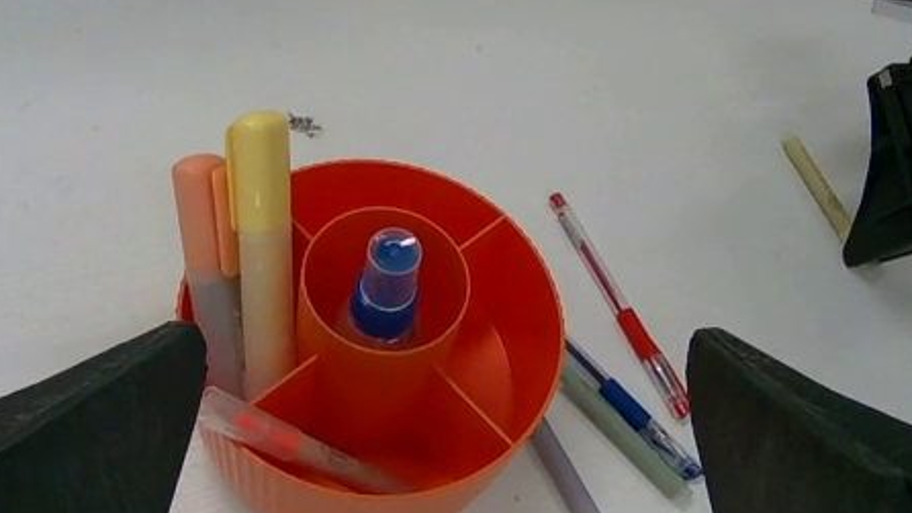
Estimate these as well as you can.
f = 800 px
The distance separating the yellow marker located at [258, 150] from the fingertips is 15.2cm.
